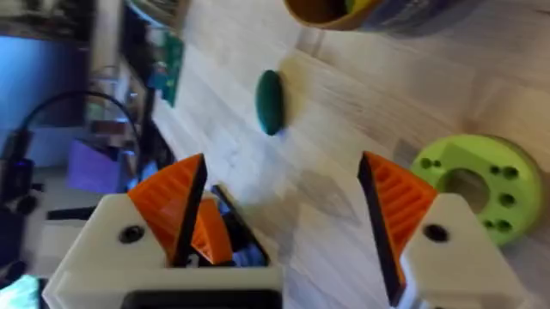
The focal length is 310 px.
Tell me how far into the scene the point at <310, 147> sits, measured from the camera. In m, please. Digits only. 0.390
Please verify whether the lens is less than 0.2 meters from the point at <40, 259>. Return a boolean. false
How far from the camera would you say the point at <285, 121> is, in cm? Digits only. 42.7
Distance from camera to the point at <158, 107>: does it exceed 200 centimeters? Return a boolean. false
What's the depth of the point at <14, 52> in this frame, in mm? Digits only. 1293
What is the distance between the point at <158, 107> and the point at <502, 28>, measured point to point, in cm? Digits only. 81.4
